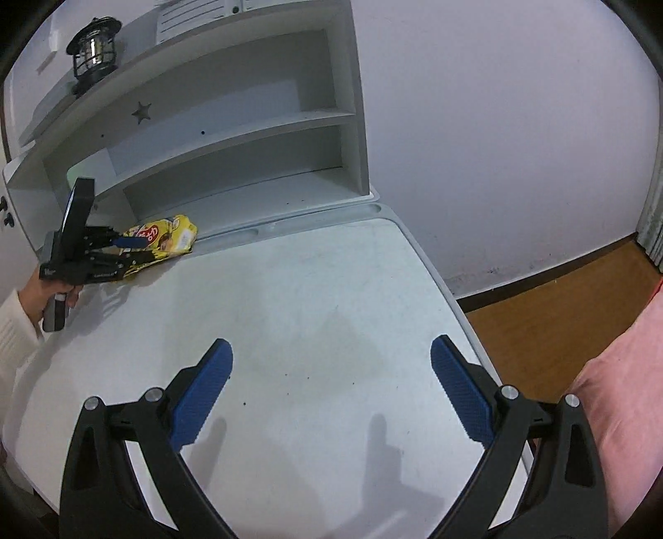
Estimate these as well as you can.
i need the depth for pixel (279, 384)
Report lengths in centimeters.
The depth of pixel (279, 384) is 16.7 cm.
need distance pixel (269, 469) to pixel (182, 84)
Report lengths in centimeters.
distance from pixel (269, 469) to pixel (182, 84) is roughly 54.1 cm
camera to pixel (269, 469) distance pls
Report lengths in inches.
The distance between the lens and pixel (269, 469) is 4.8 in.
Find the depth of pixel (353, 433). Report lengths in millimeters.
Pixel (353, 433) has a depth from the camera of 136 mm.
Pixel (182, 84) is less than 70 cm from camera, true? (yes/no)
Yes
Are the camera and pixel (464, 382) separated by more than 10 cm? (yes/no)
No
